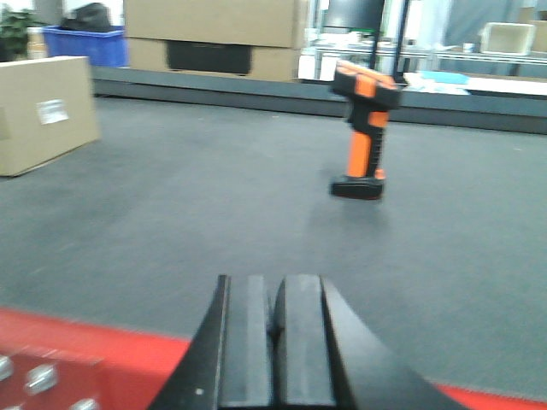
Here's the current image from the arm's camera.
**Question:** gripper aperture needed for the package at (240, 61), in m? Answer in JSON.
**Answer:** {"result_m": 0.080}

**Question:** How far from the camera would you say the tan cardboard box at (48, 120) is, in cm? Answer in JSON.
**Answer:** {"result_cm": 66.5}

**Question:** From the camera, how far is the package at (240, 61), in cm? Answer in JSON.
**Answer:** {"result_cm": 115.9}

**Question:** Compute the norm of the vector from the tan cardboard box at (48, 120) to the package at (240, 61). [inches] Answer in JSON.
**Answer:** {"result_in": 24.0}

